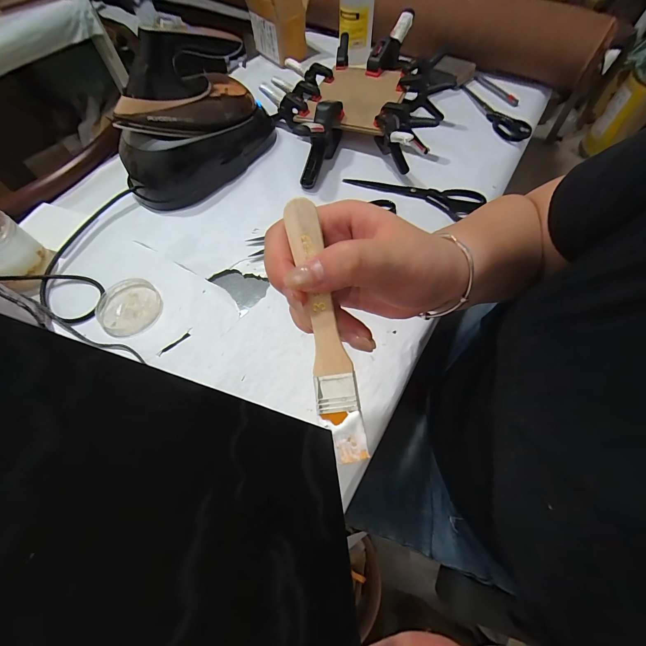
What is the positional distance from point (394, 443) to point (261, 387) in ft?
0.869

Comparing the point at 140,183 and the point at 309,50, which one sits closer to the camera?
the point at 140,183

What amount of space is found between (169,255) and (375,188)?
37.2cm

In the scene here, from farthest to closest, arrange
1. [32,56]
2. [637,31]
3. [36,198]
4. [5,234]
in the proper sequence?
[637,31] → [32,56] → [36,198] → [5,234]

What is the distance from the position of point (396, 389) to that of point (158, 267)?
404 mm

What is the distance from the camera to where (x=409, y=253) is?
15.9 centimetres

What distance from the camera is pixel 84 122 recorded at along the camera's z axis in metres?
1.458

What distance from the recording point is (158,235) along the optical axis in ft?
1.671

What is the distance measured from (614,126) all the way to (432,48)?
4.251 ft

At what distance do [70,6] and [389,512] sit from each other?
6.005ft

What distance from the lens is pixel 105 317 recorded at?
44.5 centimetres

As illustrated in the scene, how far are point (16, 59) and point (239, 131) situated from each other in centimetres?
117.1

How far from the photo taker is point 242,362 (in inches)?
15.79

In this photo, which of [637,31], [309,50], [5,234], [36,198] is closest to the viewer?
[5,234]

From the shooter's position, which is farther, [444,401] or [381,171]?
[381,171]

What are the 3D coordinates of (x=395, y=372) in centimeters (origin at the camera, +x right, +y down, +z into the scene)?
(9.4, 6.4, 39.3)

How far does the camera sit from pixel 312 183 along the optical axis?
552 millimetres

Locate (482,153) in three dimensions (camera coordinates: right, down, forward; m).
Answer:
(0.314, -0.334, 0.597)

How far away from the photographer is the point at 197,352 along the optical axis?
41.3cm

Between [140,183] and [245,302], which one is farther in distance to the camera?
[140,183]

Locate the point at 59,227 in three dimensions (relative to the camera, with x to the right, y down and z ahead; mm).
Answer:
(-452, -164, 521)

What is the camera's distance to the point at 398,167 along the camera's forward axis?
0.540 m

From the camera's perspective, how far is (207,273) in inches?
18.65
